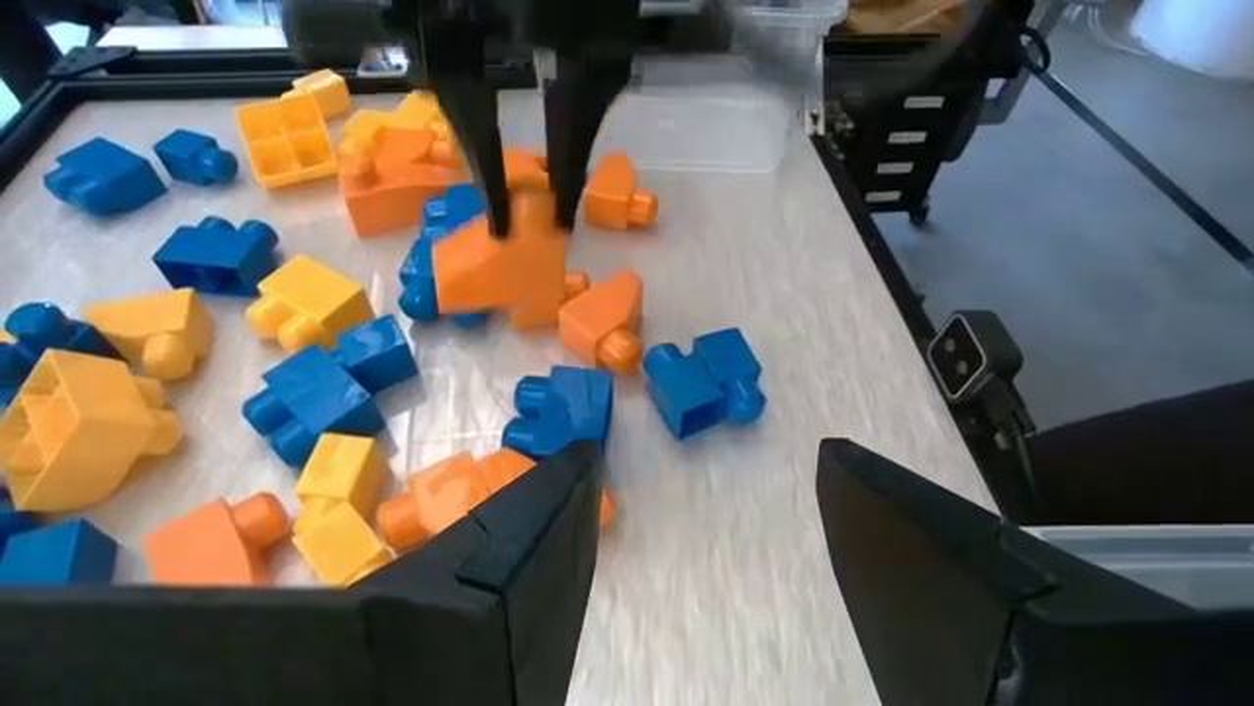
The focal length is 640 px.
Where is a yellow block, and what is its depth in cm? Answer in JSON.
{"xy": [153, 324], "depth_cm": 40.7}
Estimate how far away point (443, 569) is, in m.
0.062
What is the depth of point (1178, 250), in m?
1.799
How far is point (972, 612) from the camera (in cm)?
6.3
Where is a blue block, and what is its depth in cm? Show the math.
Position in the image: (102, 179)
Edges: (90, 212), (123, 147)
Span in pixels = sqrt((123 - 90)^2 + (212 - 147)^2) = 73 px
Physical span ≈ 6.2 cm
Distance from the camera = focal length * physical span / span in pixels = 640 * 6.2 / 73 = 54.4 cm
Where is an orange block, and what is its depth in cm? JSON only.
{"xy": [202, 550], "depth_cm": 31.2}
